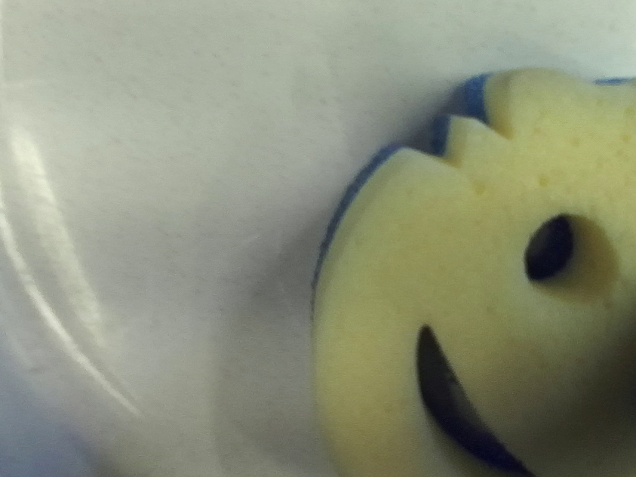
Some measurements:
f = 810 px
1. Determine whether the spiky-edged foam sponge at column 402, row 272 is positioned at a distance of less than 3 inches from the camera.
No.
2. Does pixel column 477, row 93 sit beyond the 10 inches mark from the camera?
No.
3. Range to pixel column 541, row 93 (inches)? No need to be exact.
5 inches.
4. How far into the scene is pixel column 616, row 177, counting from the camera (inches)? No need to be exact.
5 inches.
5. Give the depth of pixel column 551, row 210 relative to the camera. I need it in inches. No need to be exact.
6 inches.
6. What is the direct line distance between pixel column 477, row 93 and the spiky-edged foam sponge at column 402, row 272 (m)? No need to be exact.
0.04 metres.
